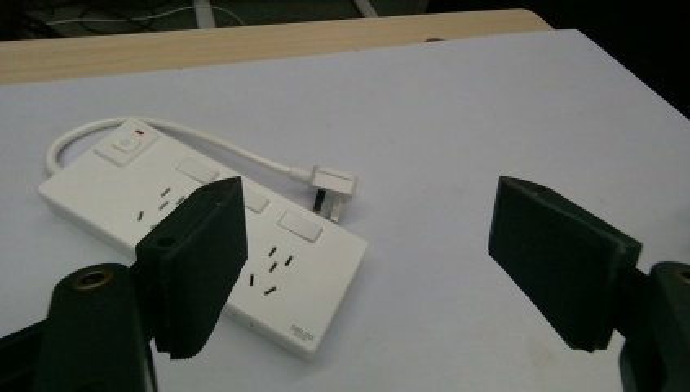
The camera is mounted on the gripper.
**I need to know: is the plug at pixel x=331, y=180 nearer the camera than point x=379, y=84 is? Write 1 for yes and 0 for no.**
1

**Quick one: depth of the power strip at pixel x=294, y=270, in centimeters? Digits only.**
23.2

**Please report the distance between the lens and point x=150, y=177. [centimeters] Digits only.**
25.3

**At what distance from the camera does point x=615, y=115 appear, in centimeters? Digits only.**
44.2

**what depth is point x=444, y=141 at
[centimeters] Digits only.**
35.9

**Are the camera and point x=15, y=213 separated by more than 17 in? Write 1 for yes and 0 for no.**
0

